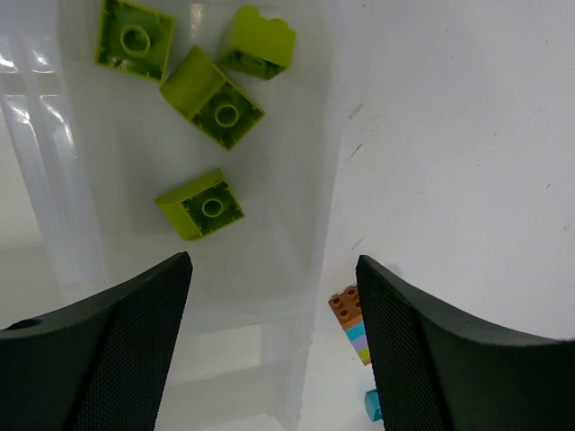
Q: If the lime green lego at x=137, y=33 stays put and the lime green brick at x=256, y=45 is nudged so they touch, which way is the lime green brick at x=256, y=45 nudged, right or left, as the camera sees it?
A: Left
Q: Dragging a cursor across the photo from the left edge to the right edge, which would it pass first, the lime green brick at x=256, y=45 or the lime green lego at x=137, y=33?
A: The lime green lego
